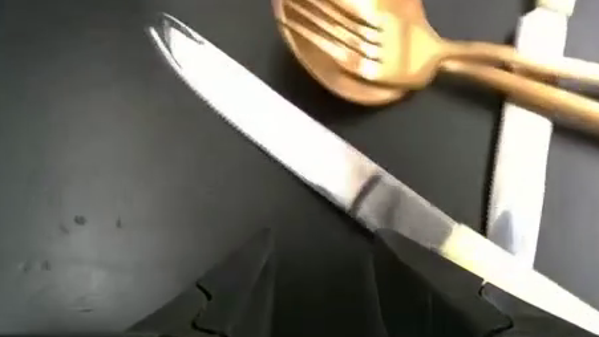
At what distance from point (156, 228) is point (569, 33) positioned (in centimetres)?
14.6

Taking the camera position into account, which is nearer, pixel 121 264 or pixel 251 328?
pixel 251 328

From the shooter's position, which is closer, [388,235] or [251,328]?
[251,328]

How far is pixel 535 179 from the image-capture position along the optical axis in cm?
12.5

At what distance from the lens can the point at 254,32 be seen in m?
0.131

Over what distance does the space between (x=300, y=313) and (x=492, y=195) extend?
6.3 cm

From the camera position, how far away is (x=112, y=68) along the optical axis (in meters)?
0.121

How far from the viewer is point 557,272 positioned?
12.1cm

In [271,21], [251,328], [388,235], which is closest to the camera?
[251,328]

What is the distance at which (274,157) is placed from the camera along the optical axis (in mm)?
119

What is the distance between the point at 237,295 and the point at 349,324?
0.050 meters

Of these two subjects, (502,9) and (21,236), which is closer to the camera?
(21,236)

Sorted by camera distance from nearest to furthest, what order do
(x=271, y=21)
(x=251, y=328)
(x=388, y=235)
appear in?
1. (x=251, y=328)
2. (x=388, y=235)
3. (x=271, y=21)

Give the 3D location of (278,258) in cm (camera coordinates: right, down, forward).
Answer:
(-0.6, 2.3, 11.2)

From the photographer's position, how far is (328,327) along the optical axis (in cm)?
10.9

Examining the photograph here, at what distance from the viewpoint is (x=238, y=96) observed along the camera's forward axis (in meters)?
0.121

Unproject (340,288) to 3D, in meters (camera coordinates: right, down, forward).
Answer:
(0.011, 0.031, 0.112)

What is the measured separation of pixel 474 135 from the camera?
130 mm

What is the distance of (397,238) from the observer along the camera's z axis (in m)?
0.099

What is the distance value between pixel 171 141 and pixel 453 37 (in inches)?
3.71

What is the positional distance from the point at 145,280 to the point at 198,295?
43 millimetres

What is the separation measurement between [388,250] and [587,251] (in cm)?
7.1

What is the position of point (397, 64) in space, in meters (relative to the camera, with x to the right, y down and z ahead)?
(0.027, -0.029, 0.120)
